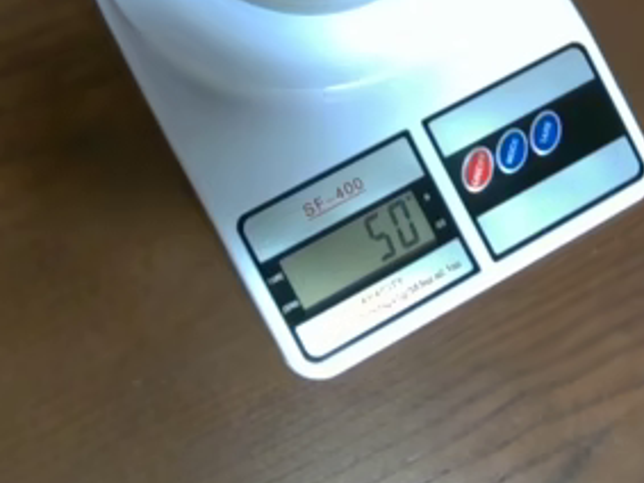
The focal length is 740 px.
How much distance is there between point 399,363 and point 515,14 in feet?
0.433

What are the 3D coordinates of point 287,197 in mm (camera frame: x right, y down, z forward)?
(-11, -15, 249)

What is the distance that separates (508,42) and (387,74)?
0.163 feet

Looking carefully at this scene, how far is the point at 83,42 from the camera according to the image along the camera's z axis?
0.895ft

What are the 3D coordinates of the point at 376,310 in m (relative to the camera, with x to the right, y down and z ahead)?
(0.019, 0.023, 0.252)

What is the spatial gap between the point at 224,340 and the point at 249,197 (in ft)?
0.173

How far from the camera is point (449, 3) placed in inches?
10.03

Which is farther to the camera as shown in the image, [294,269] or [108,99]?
[108,99]

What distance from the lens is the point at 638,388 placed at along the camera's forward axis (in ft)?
0.891

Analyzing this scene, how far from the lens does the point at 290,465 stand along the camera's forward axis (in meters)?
0.259

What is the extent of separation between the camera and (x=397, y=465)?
0.262 m

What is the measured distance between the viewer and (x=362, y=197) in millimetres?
252

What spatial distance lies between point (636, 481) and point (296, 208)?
0.513 feet

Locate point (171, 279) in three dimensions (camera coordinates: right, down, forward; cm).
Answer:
(-5.3, 1.3, 26.4)

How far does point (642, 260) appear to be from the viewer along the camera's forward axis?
278mm

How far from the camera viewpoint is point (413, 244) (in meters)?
0.255

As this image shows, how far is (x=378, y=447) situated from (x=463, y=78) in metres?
0.133

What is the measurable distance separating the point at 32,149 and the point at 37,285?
0.049m

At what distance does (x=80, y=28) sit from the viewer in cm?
27.3

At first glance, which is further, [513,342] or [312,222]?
[513,342]

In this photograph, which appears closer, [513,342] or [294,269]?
[294,269]
